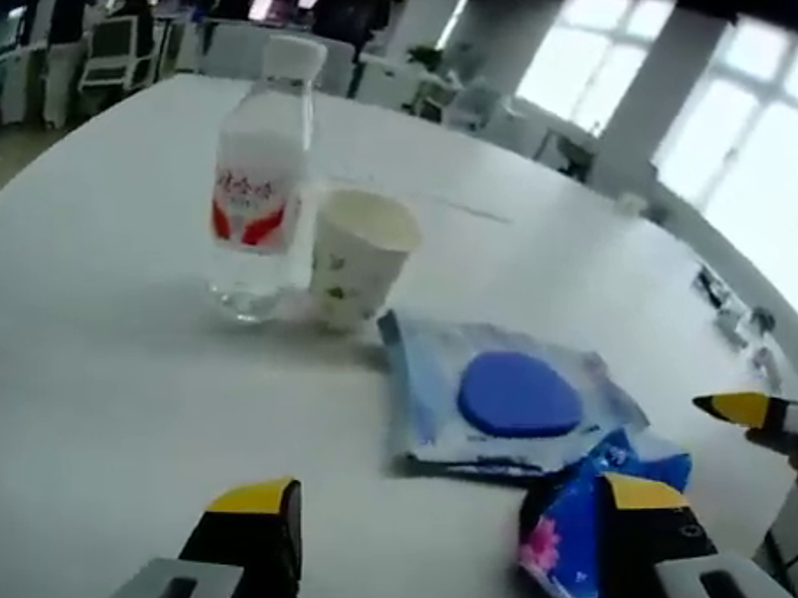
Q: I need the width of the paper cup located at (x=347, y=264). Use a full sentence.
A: A gripper closing on the paper cup located at (x=347, y=264) needs an opening of about 0.06 m.
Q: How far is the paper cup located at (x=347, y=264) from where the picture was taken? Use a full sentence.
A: From where the picture was taken, the paper cup located at (x=347, y=264) is about 0.22 m away.
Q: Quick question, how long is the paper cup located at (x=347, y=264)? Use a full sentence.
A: The object referred to as the paper cup located at (x=347, y=264) is roughly 0.09 m long.
